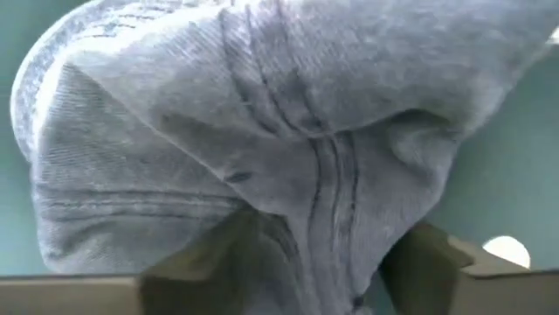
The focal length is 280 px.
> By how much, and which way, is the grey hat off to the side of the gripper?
left: 7 mm
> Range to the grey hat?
76 mm
